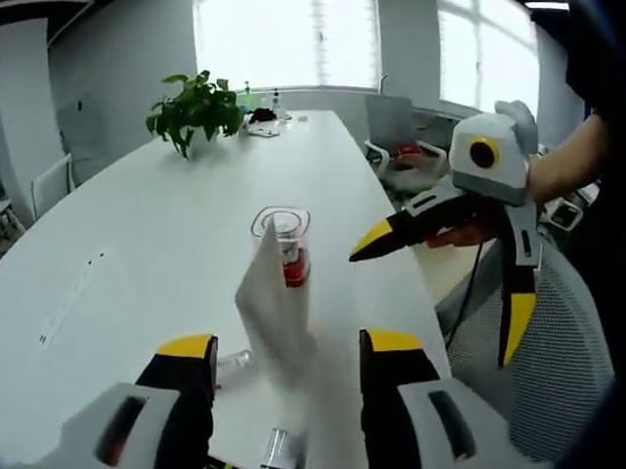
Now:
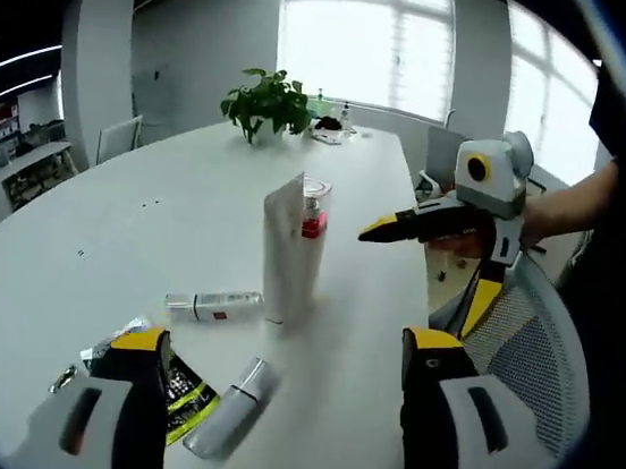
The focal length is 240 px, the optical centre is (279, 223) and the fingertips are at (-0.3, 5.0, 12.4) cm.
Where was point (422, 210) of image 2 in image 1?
[418, 209]
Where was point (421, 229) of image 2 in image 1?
[419, 231]
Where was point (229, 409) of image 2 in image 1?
out of view
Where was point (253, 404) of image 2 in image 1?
out of view
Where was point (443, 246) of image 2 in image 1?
[443, 241]
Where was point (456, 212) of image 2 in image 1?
[456, 203]
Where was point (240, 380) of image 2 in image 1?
[267, 457]
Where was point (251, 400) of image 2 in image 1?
out of view
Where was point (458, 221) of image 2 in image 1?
[459, 212]
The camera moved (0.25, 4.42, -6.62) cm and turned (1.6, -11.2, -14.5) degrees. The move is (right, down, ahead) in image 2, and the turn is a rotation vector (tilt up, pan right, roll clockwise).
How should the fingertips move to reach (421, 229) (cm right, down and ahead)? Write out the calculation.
Same point in image 1: (419, 231)
Lens distortion: significant, but it mostly cancels in the depth
With the camera's turn undone = (419, 231) rotated by (-1.6, 11.2, 14.5) degrees = (482, 286)
Shift in x = 482 − 421 = 61 px
Pixels from centre = 482 − 279 = 203 px
Depth = (focal length × move right − pixels from centre × move ahead) / shift = (240 × 0.25 − 203 × (-6.62)) / 61 = (60 − (-1343.86)) / 61 = 1403.86 / 61 = 23.0 cm
Right of the camera ≈ 15.5 cm
Down from the camera ≈ 0.7 cm
From the fingertips = (right, down, depth) − fingertips = (15.5, 0.7, 23.0) − (-0.3, 5.0, 12.4) = (15.8, -4.3, 10.6) cm
Between the fingers? no
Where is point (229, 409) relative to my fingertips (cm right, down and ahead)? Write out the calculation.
Same point in image 1: out of view, so can't triangulate
Depth by eye ≈ 16.4 cm
Right of the camera ≈ -4.5 cm
Down from the camera ≈ 16.8 cm
From the fingertips = (right, down, depth) − fingertips = (-4.5, 16.8, 16.4) − (-0.3, 5.0, 12.4) = (-4.2, 11.8, 4.0) cm
Between the fingers? no
